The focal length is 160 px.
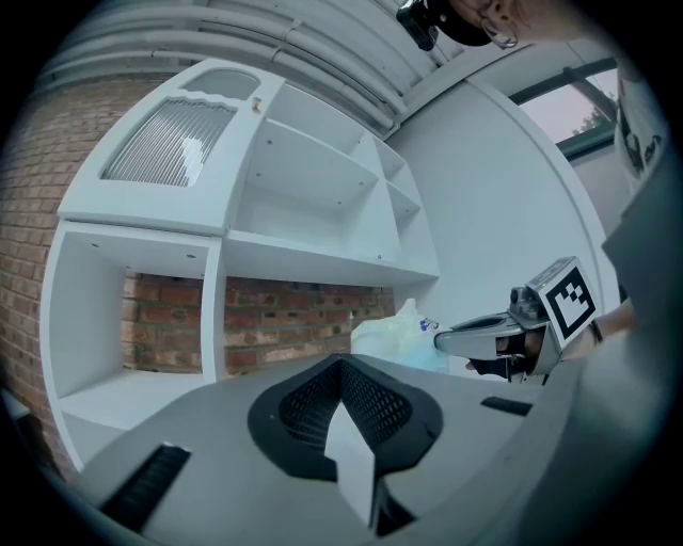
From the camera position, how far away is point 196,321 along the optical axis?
0.34 metres

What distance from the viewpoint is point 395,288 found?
75.9 centimetres

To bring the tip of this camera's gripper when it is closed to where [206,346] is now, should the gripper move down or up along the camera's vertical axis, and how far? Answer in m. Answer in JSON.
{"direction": "down", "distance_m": 0.032}

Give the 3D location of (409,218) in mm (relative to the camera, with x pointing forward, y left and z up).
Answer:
(698, -312, 257)

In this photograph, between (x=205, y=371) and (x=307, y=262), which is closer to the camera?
(x=205, y=371)

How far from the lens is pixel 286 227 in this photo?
509 millimetres

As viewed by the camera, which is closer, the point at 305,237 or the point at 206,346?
the point at 206,346

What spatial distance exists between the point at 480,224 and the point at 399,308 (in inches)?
25.88

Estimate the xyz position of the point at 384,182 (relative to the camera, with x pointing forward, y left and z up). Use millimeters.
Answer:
(497, -144, 308)

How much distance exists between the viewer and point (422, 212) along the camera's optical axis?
0.66 meters

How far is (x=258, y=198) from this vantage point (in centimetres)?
46.6

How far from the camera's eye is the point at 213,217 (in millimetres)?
170

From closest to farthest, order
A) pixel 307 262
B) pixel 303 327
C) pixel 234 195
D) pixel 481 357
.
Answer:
pixel 481 357
pixel 234 195
pixel 307 262
pixel 303 327

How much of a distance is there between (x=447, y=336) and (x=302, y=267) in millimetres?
297

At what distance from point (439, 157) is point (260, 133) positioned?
1.16 metres

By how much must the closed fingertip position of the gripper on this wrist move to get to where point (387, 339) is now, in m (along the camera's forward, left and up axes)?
(0.069, -0.046, -0.026)

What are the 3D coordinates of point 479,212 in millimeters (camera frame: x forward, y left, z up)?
(709, -768, 339)

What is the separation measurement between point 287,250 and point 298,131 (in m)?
0.32

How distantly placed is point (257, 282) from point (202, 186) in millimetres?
358

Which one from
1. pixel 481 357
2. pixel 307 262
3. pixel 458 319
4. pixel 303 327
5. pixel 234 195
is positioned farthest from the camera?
pixel 458 319

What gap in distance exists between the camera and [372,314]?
30.00 inches

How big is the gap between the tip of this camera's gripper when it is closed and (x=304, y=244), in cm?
19.9

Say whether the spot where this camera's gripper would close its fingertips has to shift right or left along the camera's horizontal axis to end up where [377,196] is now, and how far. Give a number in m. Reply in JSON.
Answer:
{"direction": "right", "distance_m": 0.107}

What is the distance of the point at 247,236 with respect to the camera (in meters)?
0.21

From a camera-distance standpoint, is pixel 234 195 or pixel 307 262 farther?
pixel 307 262

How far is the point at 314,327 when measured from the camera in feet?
1.85

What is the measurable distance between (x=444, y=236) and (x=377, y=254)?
67.1cm
